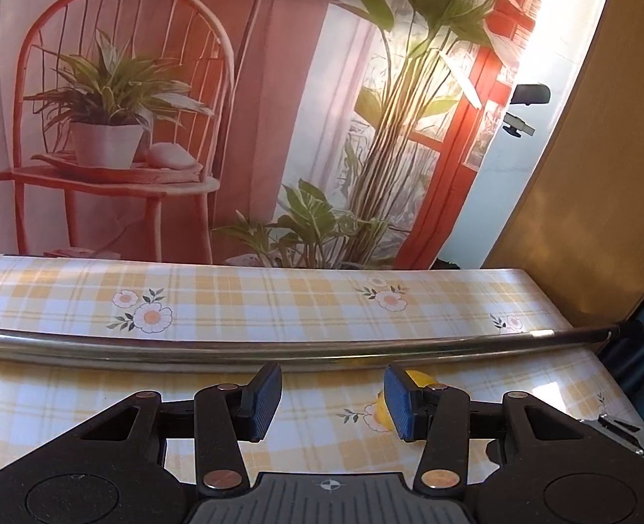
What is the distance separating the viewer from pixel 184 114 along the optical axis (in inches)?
24.19

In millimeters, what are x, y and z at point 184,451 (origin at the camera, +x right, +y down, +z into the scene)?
(-111, 149, 252)

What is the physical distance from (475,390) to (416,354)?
0.090 meters

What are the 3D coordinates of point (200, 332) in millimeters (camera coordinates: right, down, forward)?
(-126, 71, 361)

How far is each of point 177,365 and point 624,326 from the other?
781 mm

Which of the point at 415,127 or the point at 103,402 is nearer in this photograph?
the point at 103,402

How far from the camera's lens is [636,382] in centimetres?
53.4

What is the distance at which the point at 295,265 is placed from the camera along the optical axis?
0.868m

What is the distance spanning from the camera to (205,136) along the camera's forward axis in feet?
2.142

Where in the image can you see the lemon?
(416, 377)

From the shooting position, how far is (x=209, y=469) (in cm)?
6.0

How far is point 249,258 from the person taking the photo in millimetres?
839

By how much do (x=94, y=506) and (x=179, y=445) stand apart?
0.248 metres

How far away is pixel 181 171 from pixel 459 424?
717 millimetres

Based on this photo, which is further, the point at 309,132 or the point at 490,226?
the point at 490,226

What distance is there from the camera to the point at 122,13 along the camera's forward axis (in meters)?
0.469

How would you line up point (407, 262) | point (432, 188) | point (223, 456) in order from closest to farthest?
point (223, 456), point (432, 188), point (407, 262)

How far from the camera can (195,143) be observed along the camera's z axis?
0.658 m
